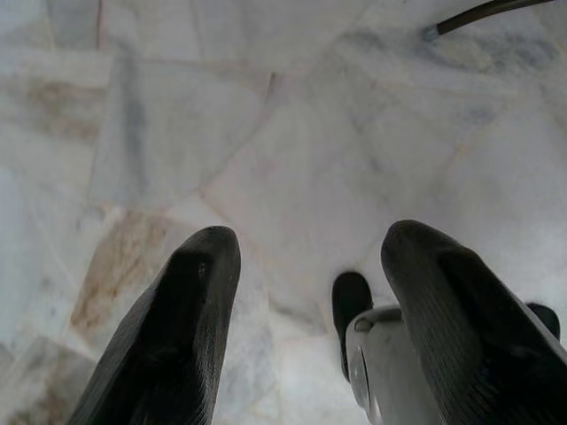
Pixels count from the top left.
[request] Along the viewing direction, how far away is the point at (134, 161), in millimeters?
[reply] I'd say 764 millimeters.
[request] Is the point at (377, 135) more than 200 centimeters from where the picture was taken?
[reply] no
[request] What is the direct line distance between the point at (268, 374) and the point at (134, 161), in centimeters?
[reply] Just about 51.5 centimeters.
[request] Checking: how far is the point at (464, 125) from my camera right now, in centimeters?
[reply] Roughly 66.3 centimeters from the viewpoint.
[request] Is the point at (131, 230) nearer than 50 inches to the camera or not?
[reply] yes
